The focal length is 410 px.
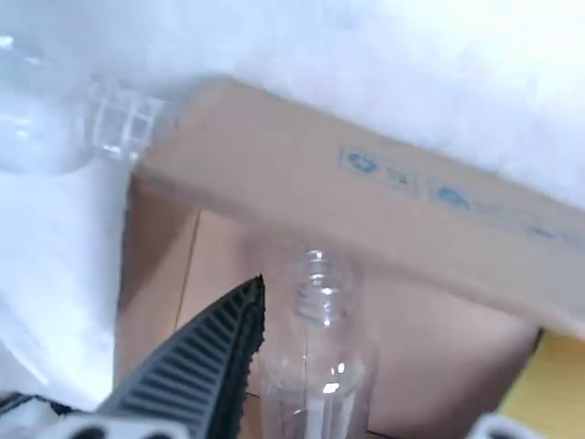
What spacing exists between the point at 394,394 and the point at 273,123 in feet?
0.472

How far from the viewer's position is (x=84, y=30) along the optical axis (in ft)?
0.388

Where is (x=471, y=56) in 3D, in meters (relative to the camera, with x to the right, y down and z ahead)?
(0.047, -0.043, 0.110)

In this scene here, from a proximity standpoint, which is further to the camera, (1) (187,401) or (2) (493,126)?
(2) (493,126)

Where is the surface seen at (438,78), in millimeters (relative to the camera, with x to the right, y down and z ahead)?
(40, -39, 114)

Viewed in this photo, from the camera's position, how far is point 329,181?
94 millimetres

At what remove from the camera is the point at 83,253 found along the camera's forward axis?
168 mm

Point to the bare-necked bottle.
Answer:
[315, 366]

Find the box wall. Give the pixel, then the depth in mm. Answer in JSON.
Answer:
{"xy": [366, 210], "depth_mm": 90}

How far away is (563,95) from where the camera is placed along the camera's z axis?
112mm

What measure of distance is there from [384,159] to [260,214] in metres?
0.045

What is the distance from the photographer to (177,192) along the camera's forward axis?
0.081 meters

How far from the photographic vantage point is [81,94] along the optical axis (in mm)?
129

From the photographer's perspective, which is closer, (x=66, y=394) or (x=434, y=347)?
(x=434, y=347)

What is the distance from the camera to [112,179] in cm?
14.6

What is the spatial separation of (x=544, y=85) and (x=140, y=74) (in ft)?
0.374

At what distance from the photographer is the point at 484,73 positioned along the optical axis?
112mm

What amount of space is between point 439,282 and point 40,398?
0.248 meters

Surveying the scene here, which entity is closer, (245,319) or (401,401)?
(245,319)
